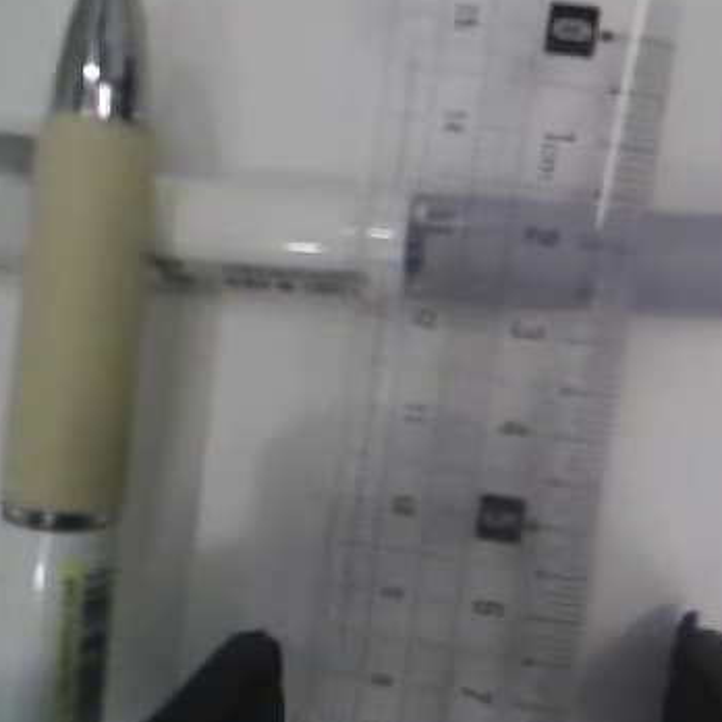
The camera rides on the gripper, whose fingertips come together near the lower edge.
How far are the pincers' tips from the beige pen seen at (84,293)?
My estimate: 6.3 centimeters.
